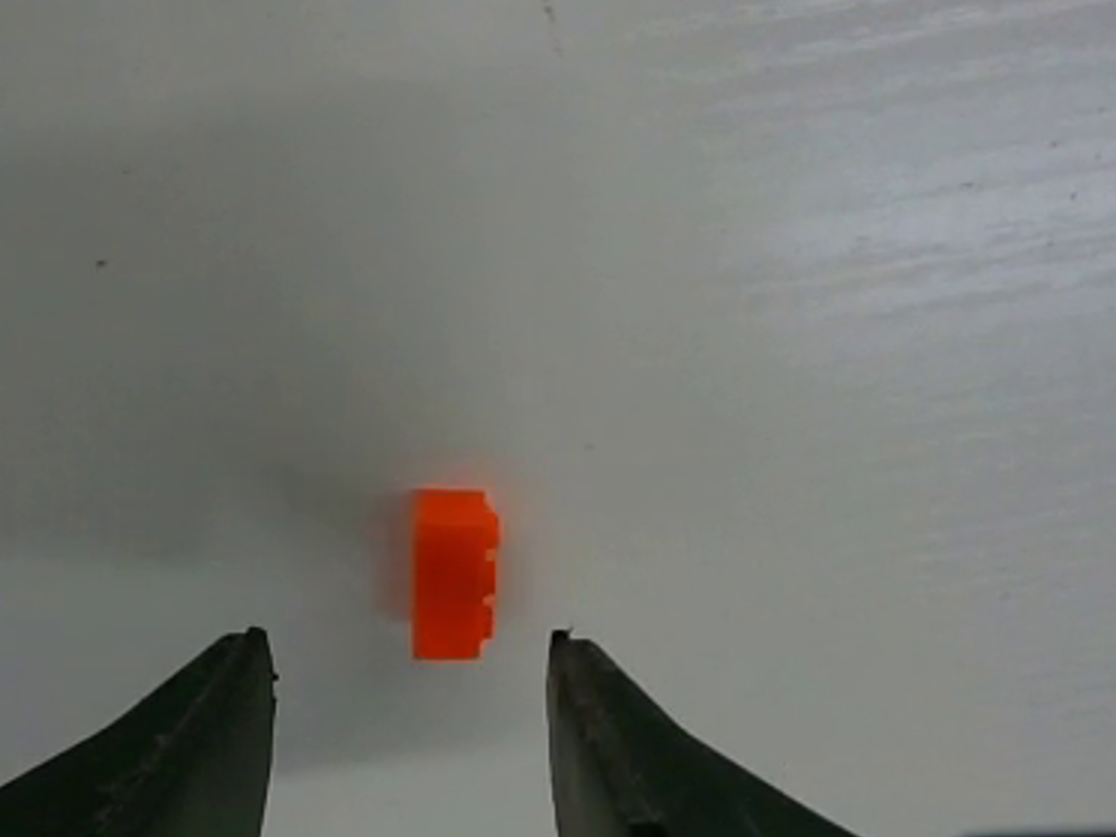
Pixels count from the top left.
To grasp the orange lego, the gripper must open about 0.012 m.
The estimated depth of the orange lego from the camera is 0.158 m.
